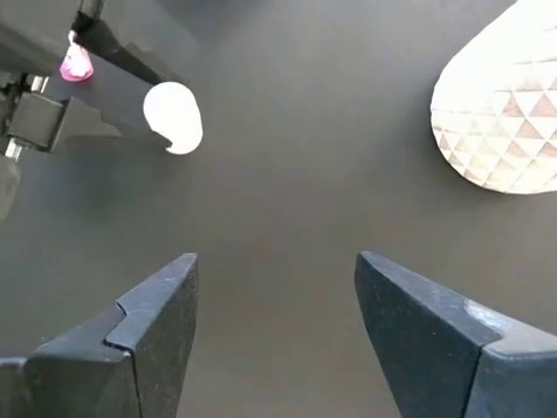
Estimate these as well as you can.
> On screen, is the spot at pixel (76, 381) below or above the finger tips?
below
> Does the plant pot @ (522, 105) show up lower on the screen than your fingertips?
no
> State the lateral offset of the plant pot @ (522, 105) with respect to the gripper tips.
5.7 in to the right
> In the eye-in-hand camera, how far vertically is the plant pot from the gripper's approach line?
1.4 in up
